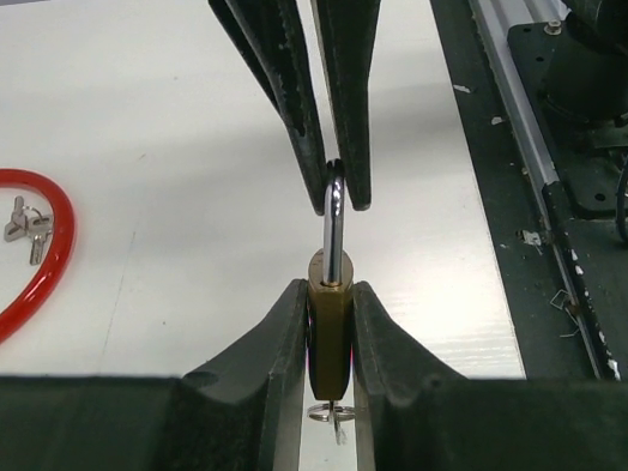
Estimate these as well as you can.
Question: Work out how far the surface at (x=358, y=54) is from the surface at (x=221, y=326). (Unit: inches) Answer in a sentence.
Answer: They're about 8.3 in apart.

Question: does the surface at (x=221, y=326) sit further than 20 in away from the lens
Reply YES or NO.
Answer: NO

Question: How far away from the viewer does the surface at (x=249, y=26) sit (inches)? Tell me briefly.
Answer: Depth: 3.8 in.

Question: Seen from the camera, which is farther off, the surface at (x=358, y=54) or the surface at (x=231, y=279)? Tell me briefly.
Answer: Looks like the surface at (x=231, y=279).

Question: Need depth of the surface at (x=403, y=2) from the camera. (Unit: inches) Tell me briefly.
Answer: Looks like 17.4 in.

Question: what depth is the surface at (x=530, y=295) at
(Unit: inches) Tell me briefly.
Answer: 10.9 in or so.

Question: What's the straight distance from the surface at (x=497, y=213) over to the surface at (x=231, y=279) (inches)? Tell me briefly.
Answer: Roughly 7.2 in.

